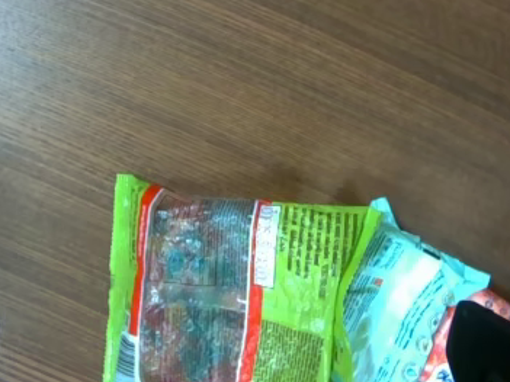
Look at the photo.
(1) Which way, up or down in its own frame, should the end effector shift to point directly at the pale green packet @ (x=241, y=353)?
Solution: Down
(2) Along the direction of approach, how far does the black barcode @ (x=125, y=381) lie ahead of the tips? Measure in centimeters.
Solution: 12.4 centimeters
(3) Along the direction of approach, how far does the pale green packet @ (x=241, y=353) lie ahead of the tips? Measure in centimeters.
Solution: 12.2 centimeters
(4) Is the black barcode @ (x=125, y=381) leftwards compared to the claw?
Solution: Yes
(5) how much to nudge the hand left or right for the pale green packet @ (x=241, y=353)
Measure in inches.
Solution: Right: 0.4 inches
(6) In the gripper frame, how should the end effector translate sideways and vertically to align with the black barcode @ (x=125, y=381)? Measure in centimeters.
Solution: Left: 5.8 centimeters; down: 17.0 centimeters
